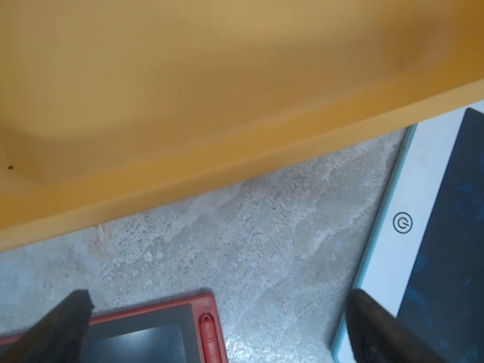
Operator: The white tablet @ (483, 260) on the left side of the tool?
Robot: No
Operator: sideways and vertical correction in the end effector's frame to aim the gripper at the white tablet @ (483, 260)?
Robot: Right by 16.8 centimeters; down by 4.7 centimeters
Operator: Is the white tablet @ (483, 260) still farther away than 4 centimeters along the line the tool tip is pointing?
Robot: Yes
